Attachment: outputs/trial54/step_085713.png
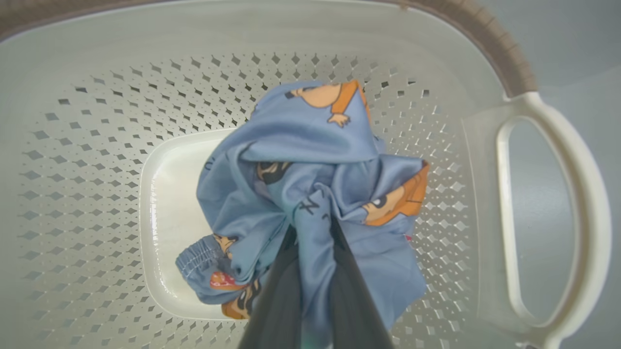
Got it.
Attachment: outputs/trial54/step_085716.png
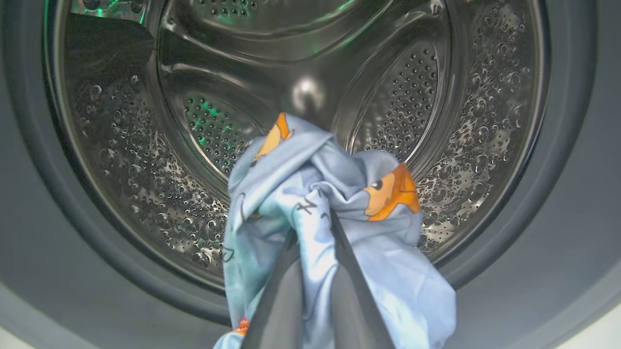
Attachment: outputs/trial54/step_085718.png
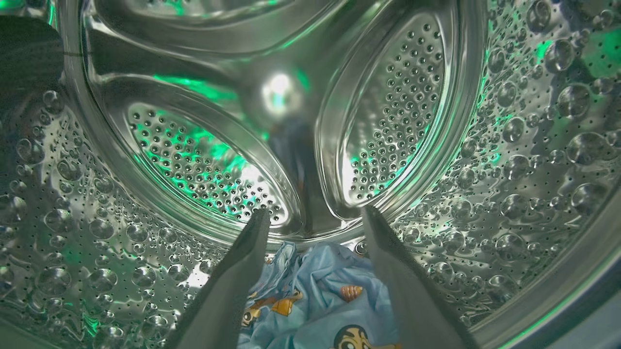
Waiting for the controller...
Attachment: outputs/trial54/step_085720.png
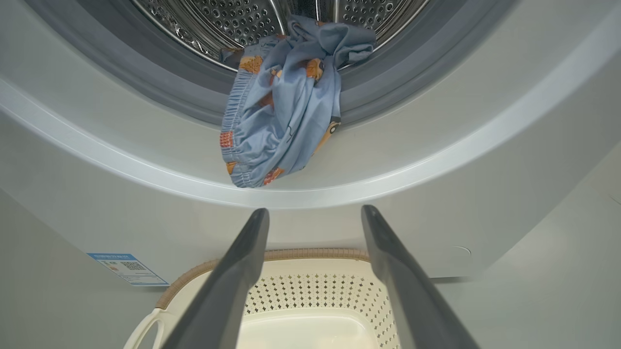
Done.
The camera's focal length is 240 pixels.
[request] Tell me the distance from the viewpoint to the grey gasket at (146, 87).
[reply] 0.198 meters
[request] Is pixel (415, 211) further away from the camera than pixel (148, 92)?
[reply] yes
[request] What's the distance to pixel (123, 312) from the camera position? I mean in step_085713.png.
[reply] 0.175 meters
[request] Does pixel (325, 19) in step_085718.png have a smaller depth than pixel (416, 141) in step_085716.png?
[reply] yes
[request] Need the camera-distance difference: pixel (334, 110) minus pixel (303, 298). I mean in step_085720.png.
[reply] -0.149 meters
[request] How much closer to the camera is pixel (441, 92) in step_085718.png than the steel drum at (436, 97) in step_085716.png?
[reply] 0.077 meters
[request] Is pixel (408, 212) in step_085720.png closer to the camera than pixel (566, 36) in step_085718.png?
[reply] no
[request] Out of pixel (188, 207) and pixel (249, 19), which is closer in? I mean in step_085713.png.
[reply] pixel (249, 19)
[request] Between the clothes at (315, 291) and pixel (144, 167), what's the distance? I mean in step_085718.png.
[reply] 0.317 meters
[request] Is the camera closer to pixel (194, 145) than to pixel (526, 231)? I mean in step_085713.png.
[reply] yes
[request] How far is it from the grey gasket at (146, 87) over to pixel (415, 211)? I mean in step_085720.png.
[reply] 0.293 meters
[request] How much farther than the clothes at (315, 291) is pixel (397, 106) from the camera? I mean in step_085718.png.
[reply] 0.152 meters
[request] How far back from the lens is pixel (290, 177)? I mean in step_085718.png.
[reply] 0.371 meters
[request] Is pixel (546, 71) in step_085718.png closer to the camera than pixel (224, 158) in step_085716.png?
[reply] yes
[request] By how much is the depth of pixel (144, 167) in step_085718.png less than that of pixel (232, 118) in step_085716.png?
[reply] 0.074 meters
